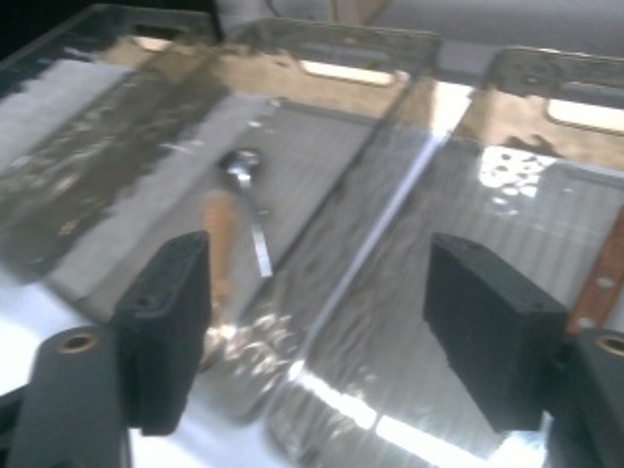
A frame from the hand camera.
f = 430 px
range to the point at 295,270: 195 millimeters
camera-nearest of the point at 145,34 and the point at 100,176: The point at 100,176
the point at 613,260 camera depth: 240 millimeters
